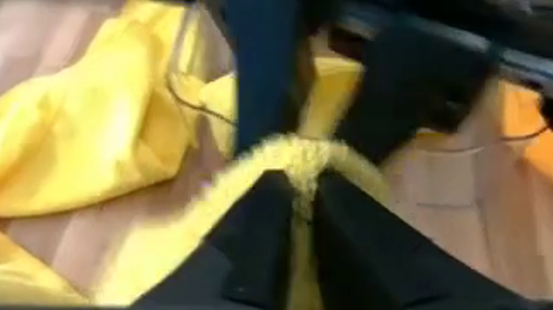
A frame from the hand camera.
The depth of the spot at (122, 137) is 16.9 inches.
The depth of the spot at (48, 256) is 16.1 inches.
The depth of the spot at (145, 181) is 17.0 inches.
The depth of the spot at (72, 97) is 17.5 inches.
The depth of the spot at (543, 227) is 16.8 inches.
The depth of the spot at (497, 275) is 16.0 inches.
